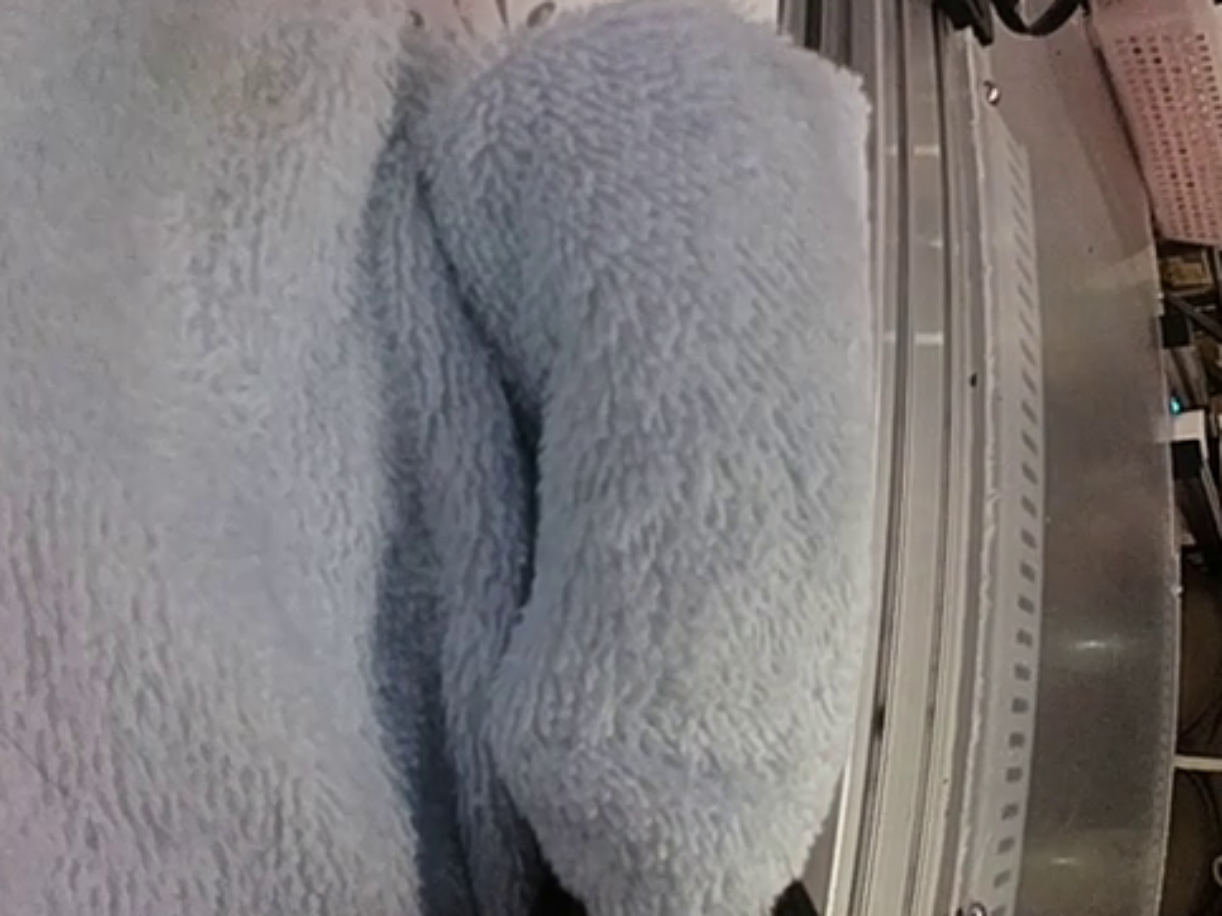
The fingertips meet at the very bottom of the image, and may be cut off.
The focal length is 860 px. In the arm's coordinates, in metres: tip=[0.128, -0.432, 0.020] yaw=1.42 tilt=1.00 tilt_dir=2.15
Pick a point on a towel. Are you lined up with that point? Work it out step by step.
Towel: at (368, 406)
Where the gripper would land if it went straight down: (547, 844)
Gap right in the image ≈ -0.035 m
Gap up in the image ≈ 0.053 m
Image right, in the arm's axes = (cos(yaw), sin(yaw)) = (cos(1.42), sin(1.42)) = (0.150, 0.989)
Image up, in the arm's axes = (-sin(yaw), cos(yaw)) = (-0.989, 0.150)
Move = gap right × image right + gap up × image up = -0.035 × (0.150, 0.989) + 0.053 × (-0.989, 0.150) = (-0.058, -0.027) m
Target = tip + move = (0.128, -0.432) + (-0.058, -0.027) = (0.070, -0.459) m
Length of the move = √((-0.058)² + (-0.027)²) = 0.064 m
Lined up (within 0.02 m)? 0.064 ≥ 0.02, so no
